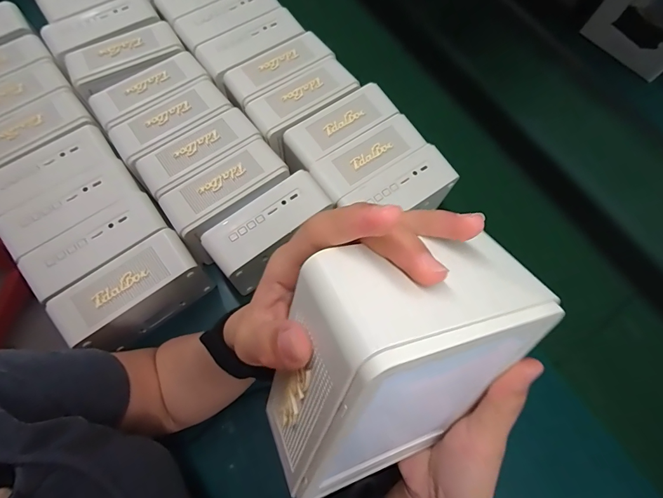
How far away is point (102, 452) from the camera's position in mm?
249

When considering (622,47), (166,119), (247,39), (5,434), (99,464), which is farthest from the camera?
(622,47)

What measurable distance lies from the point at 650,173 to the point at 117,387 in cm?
78.0

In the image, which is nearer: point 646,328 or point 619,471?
point 619,471

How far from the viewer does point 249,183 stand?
41.8 cm

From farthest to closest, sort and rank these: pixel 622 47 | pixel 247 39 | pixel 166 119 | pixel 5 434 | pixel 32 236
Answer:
pixel 622 47, pixel 247 39, pixel 166 119, pixel 32 236, pixel 5 434

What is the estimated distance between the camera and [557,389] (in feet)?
1.917

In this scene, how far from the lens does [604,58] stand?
0.658 metres

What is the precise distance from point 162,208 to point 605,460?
24.64 inches

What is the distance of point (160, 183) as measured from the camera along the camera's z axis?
1.361 feet

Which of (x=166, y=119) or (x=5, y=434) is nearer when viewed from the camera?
(x=5, y=434)

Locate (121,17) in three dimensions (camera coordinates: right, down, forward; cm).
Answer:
(-26.8, -29.6, 49.0)

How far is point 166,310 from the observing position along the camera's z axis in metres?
0.438

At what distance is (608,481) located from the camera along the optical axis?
47.5 cm

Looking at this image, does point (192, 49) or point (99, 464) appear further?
point (192, 49)

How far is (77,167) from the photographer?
41.6 cm

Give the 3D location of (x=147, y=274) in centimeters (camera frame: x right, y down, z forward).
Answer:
(-18.2, 2.5, 37.9)

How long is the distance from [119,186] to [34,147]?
10.6 centimetres

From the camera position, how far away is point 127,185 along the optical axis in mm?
414

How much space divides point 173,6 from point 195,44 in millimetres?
72

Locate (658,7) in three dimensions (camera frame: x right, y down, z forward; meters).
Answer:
(0.483, -0.356, 0.565)

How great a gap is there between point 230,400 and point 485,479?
235 mm

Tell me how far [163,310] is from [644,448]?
24.11 inches
